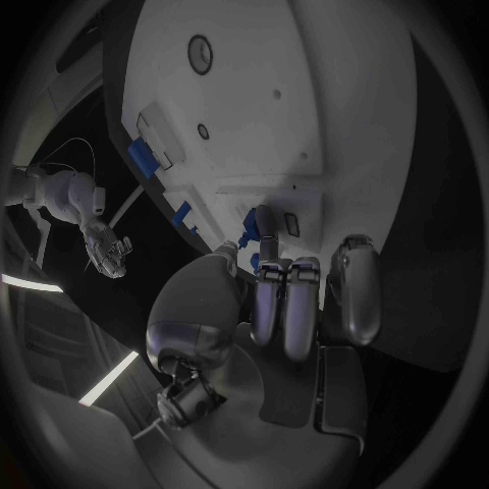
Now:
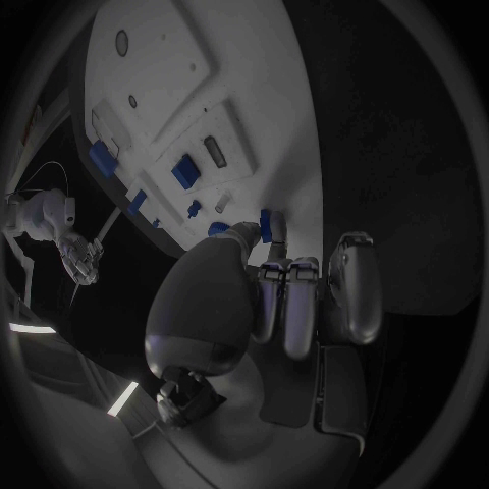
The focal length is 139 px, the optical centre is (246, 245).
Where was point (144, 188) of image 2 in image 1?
[189, 202]
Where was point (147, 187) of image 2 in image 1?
[193, 202]
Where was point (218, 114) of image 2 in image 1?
[311, 208]
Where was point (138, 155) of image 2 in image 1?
[189, 172]
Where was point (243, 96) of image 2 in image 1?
[337, 201]
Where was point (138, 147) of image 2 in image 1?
[192, 166]
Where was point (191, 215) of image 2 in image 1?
[241, 247]
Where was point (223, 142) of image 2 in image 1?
[305, 225]
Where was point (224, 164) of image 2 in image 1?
[297, 237]
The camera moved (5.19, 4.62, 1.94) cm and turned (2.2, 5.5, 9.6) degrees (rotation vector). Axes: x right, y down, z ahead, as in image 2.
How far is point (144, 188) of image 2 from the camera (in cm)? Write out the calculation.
Match in image 1: (189, 202)
Lens distortion: too large to triangulate
Depth by eye ~ 18.9 cm
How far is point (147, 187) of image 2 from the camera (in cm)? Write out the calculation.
Match in image 1: (193, 202)
Lens distortion: too large to triangulate
Depth by eye ~ 18.4 cm
